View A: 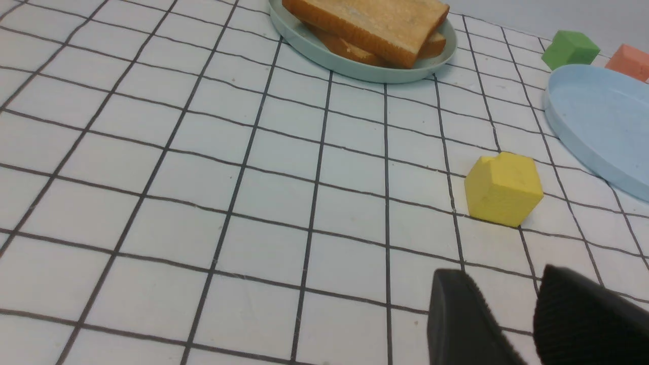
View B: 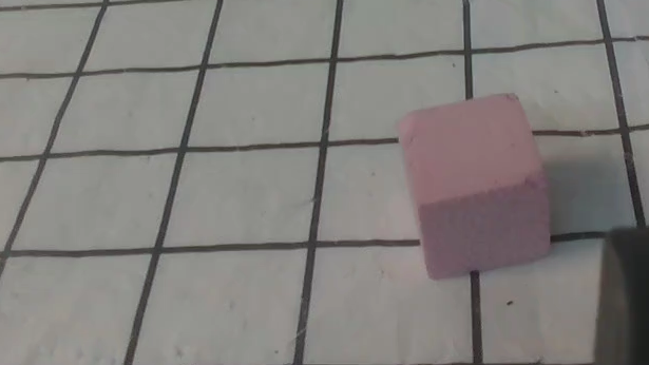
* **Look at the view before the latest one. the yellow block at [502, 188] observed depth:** 28.3 centimeters.
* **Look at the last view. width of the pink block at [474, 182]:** 3.4 centimeters.
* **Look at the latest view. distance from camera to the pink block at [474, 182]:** 24.7 centimeters.
